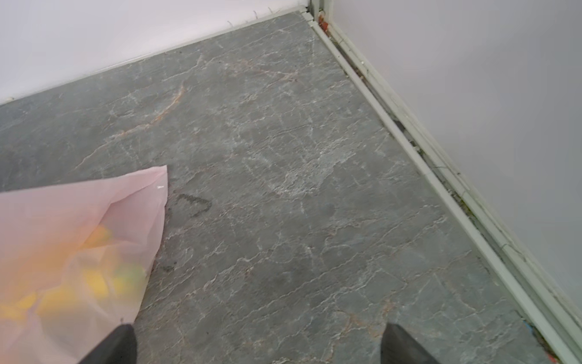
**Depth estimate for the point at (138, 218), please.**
0.285 m.

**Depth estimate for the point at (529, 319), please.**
0.244 m.

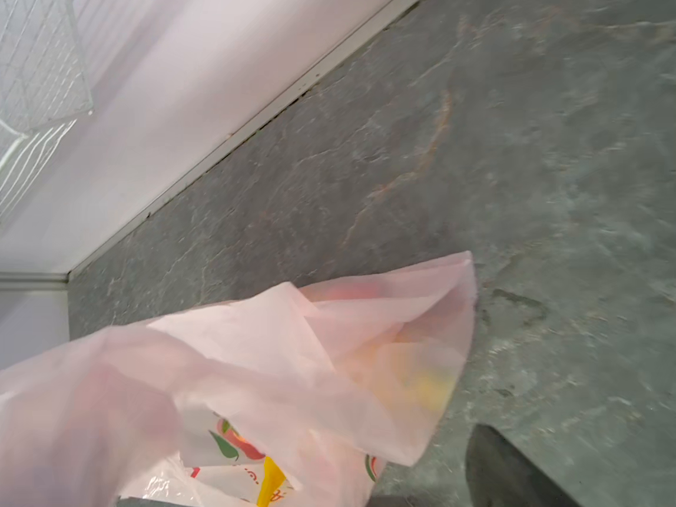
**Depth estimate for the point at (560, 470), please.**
0.334 m.

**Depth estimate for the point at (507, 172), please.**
0.358 m.

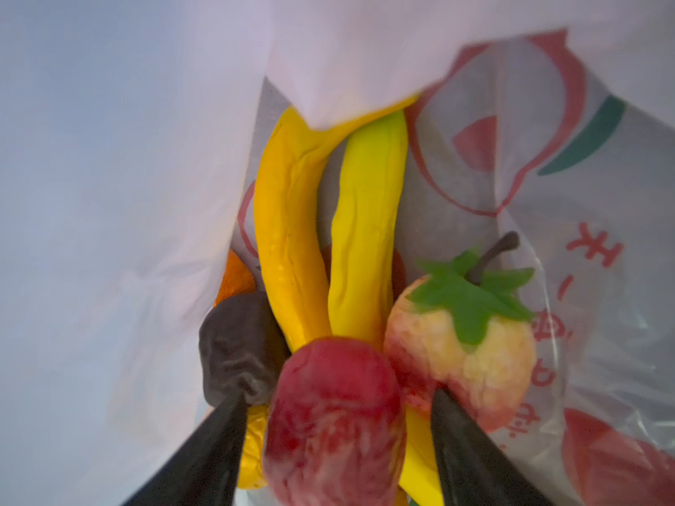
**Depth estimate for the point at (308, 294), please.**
0.149 m.

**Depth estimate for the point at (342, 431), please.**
0.085 m.

